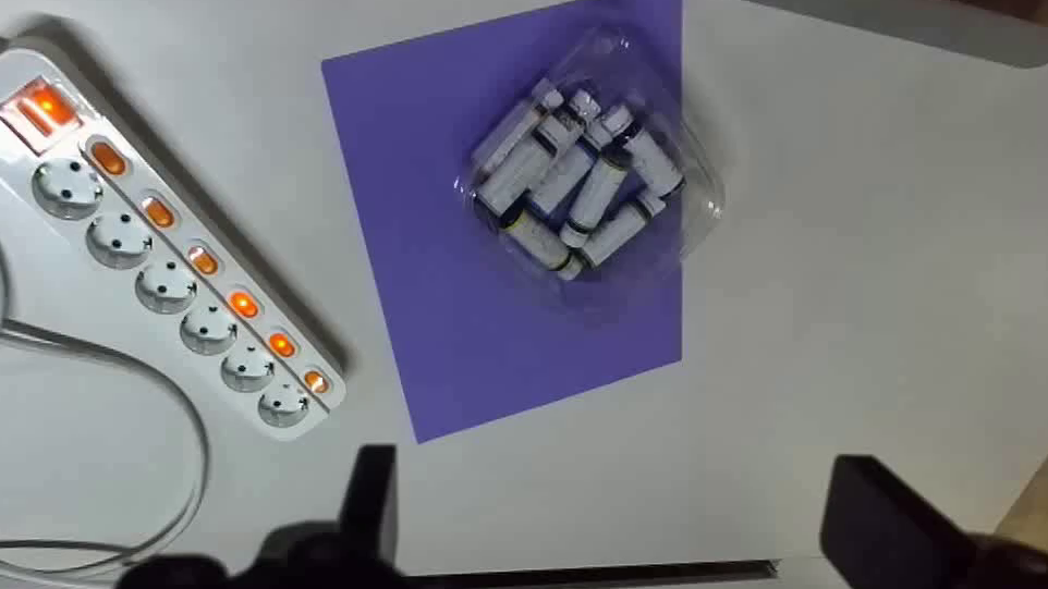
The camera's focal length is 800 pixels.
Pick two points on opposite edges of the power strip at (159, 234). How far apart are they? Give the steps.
Actual span: about 8.1 cm
Edge pixels: (107, 287), (193, 200)
Span in the image = sqrt((193 - 107)^2 + (287 - 200)^2) = 122 px
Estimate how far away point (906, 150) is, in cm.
69.9
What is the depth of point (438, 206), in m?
0.601
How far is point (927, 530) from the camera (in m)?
0.128
